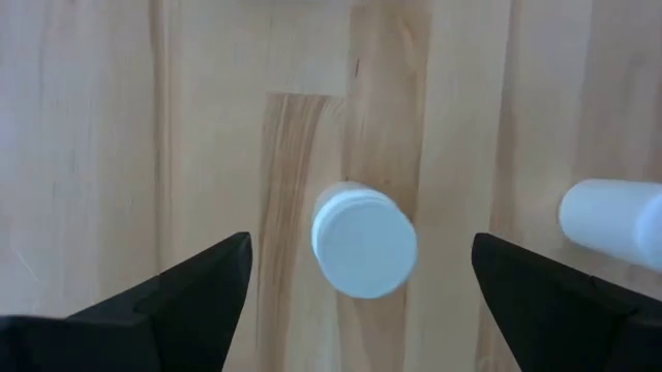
1. How far away along the pointing direction is the capped bottle from the gripper fingertips? (in millimetres)
12 millimeters
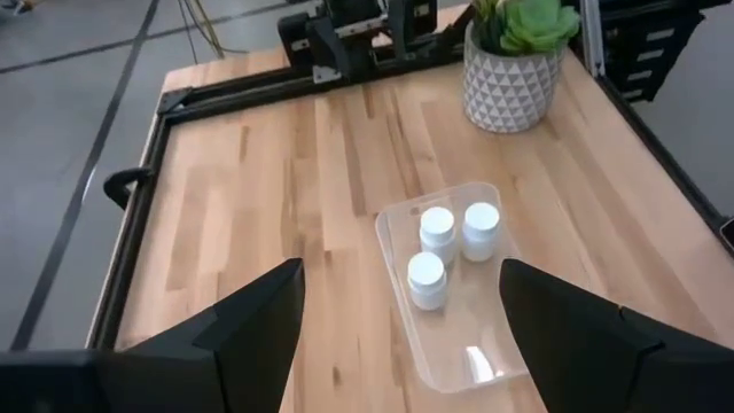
2. How far away along the pointing direction is the basket at (459,288) from the gripper fingertips?
[A] 324 millimeters
[B] 589 millimeters
A
